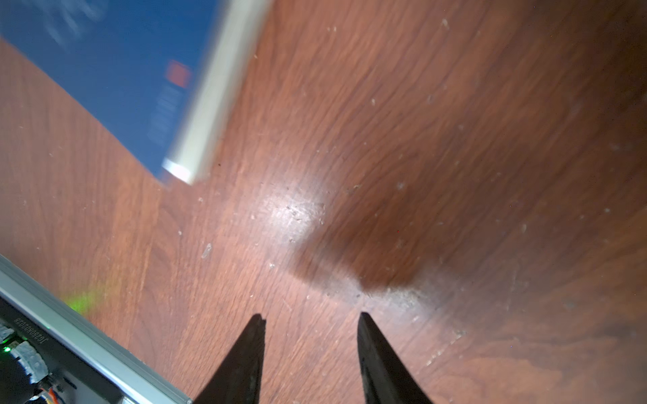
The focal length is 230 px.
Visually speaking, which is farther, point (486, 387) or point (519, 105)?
point (486, 387)

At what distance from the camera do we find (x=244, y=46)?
0.283 feet

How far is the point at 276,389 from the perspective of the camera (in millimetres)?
143

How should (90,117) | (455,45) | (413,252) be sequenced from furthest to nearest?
(90,117), (413,252), (455,45)

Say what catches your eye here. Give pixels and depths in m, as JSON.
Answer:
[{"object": "wooden table", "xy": [437, 140], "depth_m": 0.080}]

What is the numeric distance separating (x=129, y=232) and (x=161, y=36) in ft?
0.34

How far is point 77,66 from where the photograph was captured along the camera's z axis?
0.11 meters

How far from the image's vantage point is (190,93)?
97mm

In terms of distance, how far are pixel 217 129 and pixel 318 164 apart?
47 millimetres

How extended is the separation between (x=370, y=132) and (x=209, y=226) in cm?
9.0

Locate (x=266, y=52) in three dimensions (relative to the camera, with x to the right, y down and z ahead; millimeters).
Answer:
(-19, -52, 85)

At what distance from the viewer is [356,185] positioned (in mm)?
92

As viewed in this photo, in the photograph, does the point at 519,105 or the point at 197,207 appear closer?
the point at 519,105

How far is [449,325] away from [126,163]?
17.3 cm

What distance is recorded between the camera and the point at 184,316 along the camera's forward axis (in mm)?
146

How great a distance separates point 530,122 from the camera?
7.2cm

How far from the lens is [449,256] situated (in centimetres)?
9.0

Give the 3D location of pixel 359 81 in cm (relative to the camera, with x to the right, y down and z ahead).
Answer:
(1.6, -3.9, 8.1)
